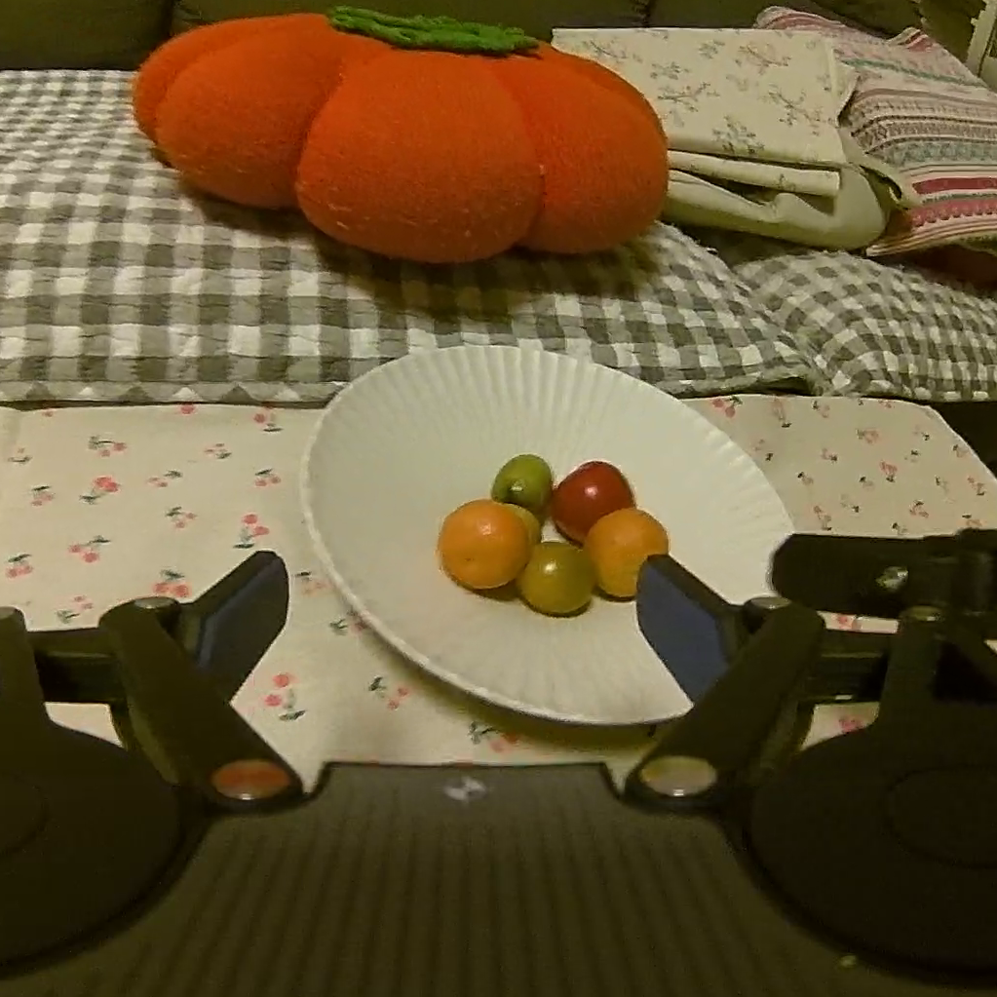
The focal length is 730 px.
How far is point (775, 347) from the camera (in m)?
0.441
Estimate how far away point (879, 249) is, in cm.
59.8
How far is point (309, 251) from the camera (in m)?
0.382
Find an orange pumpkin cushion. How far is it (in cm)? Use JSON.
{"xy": [426, 155], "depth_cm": 34.1}
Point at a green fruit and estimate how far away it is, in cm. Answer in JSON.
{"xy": [556, 582], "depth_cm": 26.9}
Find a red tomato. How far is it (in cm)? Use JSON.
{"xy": [594, 489], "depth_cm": 30.4}
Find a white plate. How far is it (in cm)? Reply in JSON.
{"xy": [415, 440], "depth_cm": 32.0}
